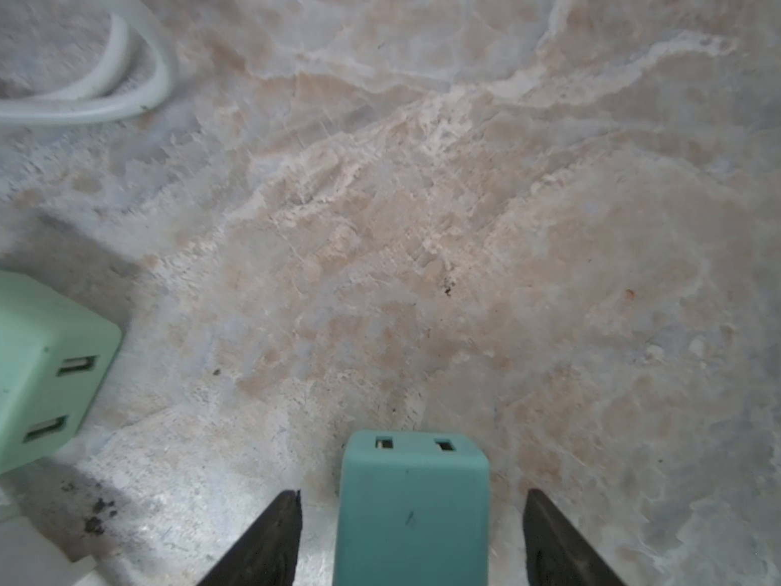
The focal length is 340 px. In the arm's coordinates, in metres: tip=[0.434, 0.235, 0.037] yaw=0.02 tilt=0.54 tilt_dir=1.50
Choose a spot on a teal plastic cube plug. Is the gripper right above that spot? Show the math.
Teal plastic cube plug: at (410, 509)
Going straight down, the gripper lands at: (399, 510)
Gap right in the image ≈ 0.002 m
Gap up in the image ≈ 0.003 m
Image right, in the arm's axes = (cos(yaw), sin(yaw)) = (cos(0.02), sin(0.02)) = (1.000, 0.020)
Image up, in the arm's axes = (-sin(yaw), cos(yaw)) = (-0.020, 1.000)
Move = gap right × image right + gap up × image up = 0.002 × (1.000, 0.020) + 0.003 × (-0.020, 1.000) = (0.002, 0.003) m
New position = tip + move = (0.434, 0.235) + (0.002, 0.003) = (0.436, 0.238) m
Length of the move = √(0.002² + 0.003²) = 0.004 m
Lined up (within 0.02 m)? 0.004 < 0.02, so yes
